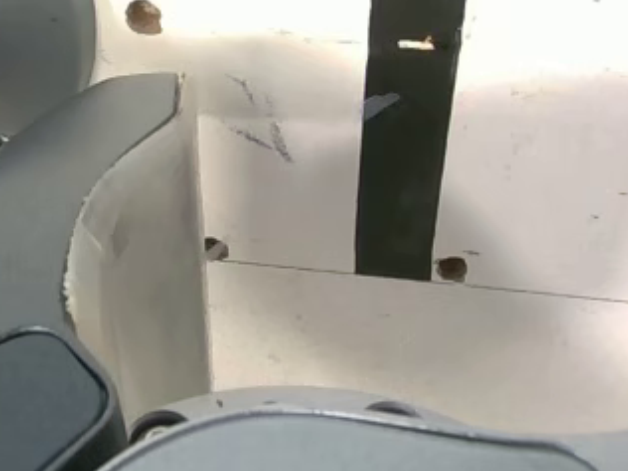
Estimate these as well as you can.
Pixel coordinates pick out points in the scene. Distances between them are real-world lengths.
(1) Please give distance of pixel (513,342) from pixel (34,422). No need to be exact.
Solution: 0.19 metres
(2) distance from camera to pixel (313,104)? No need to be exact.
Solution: 0.19 metres
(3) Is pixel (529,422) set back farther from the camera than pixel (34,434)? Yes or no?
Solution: yes
